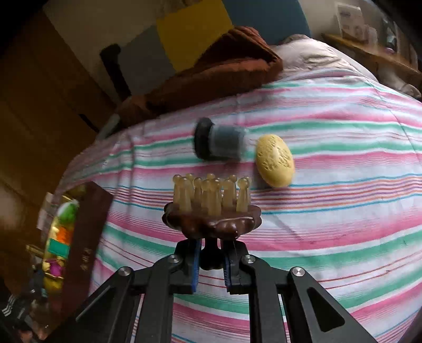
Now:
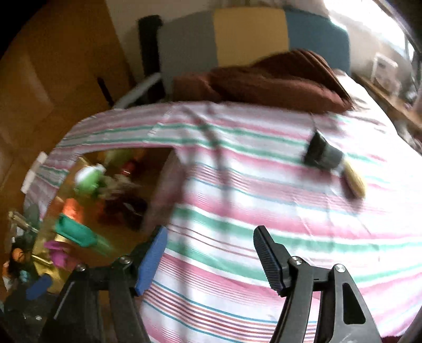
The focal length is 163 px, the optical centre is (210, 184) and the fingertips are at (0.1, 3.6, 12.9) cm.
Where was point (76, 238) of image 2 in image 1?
[64, 255]
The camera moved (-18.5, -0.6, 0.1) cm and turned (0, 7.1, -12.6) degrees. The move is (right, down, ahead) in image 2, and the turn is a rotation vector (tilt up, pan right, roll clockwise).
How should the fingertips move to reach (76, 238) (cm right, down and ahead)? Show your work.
Same point in image 1: (64, 255)
Lens distortion: too large to triangulate
Estimated depth ≈ 17.5 cm
Right of the camera ≈ -20.4 cm
Down from the camera ≈ 8.3 cm
From the fingertips = (right, down, depth) - fingertips = (-20.4, 8.3, 17.5) - (0.1, 3.6, 12.9) = (-20.5, 4.7, 4.6) cm
Would the fingertips close on that exact spot? no
